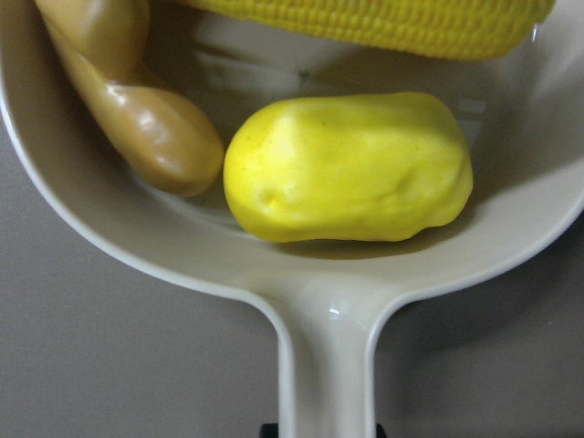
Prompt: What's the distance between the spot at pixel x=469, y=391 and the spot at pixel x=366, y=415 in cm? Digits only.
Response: 8.5

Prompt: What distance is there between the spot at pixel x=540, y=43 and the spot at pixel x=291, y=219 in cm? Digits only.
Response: 13.7

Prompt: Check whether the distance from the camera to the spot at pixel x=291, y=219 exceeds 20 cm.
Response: no

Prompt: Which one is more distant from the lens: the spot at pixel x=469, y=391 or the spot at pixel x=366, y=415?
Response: spot at pixel x=469, y=391

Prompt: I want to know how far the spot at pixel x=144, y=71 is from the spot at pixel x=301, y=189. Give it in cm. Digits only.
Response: 7.3

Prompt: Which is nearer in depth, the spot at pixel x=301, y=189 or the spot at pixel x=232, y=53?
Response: spot at pixel x=301, y=189

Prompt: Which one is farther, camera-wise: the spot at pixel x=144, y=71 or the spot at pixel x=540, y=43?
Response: spot at pixel x=540, y=43

